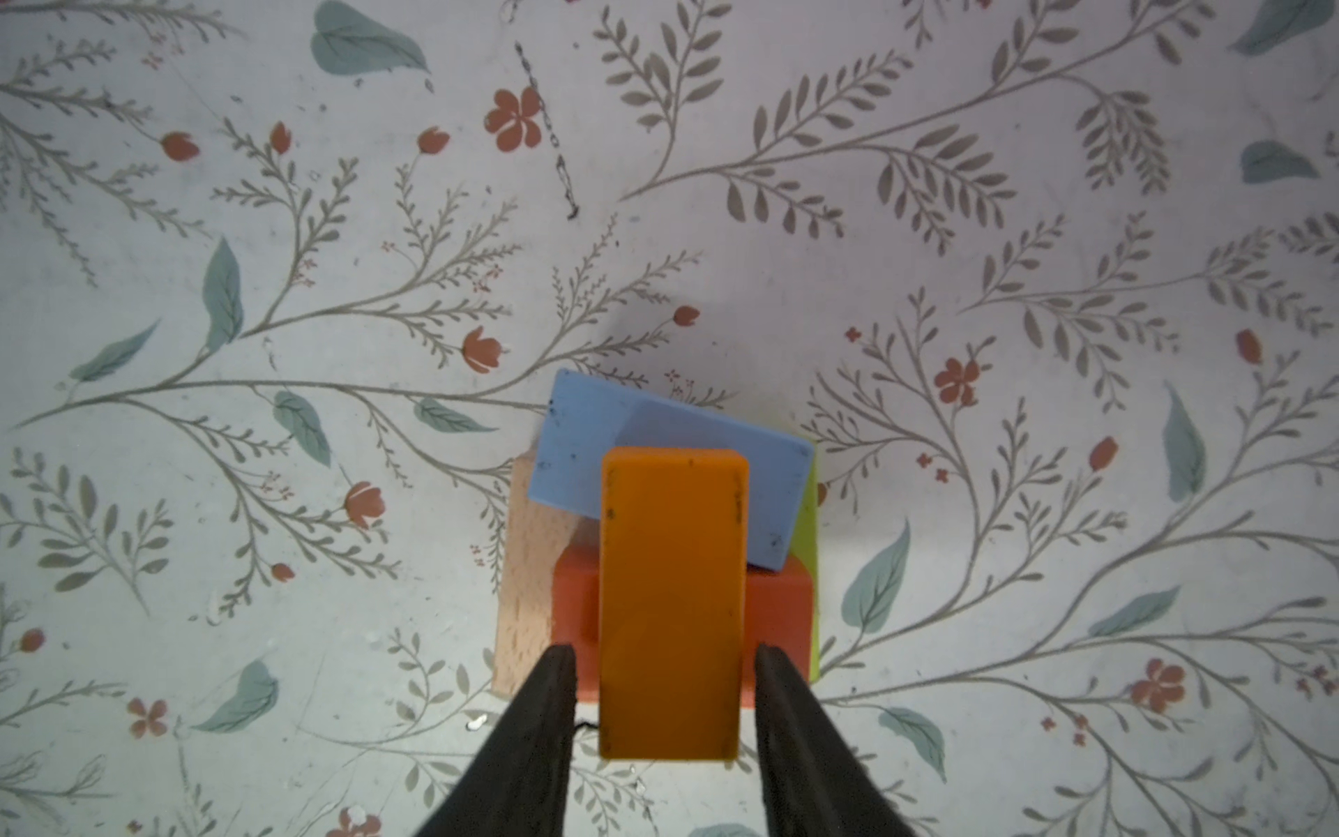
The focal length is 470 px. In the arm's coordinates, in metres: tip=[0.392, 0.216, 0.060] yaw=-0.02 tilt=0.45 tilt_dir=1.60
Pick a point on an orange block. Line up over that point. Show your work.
Orange block: pixel (671, 566)
Spot straight below the gripper: (660, 674)
Gap right in the picture ≈ 0.003 m
Gap up in the picture ≈ 0.021 m
Picture right, in the arm's axes = (cos(yaw), sin(yaw)) = (cos(-0.02), sin(-0.02)) = (1.000, -0.020)
Picture up, in the arm's axes = (-sin(yaw), cos(yaw)) = (0.020, 1.000)
Move = gap right · picture right + gap up · picture up = 0.003 · (1.000, -0.020) + 0.021 · (0.020, 1.000) = (0.003, 0.021) m
Goal = tip + move = (0.392, 0.216) + (0.003, 0.021) = (0.395, 0.237) m
Length of the move = √(0.003² + 0.021²) = 0.021 m
Already lined up (within 0.02 m)? 0.021 ≥ 0.02, so no
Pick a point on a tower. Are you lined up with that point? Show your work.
Tower: pixel (572, 464)
Spot straight below the gripper: (660, 674)
Gap right in the picture ≈ -0.020 m
Gap up in the picture ≈ 0.038 m
Picture right, in the arm's axes = (cos(yaw), sin(yaw)) = (cos(-0.02), sin(-0.02)) = (1.000, -0.020)
Picture up, in the arm's axes = (-sin(yaw), cos(yaw)) = (0.020, 1.000)
Move = gap right · picture right + gap up · picture up = -0.020 · (1.000, -0.020) + 0.038 · (0.020, 1.000) = (-0.019, 0.038) m
Goal = tip + move = (0.392, 0.216) + (-0.019, 0.038) = (0.373, 0.254) m
Length of the move = √((-0.019)² + 0.038²) = 0.042 m
Lined up (within 0.02 m)? 0.042 ≥ 0.02, so no
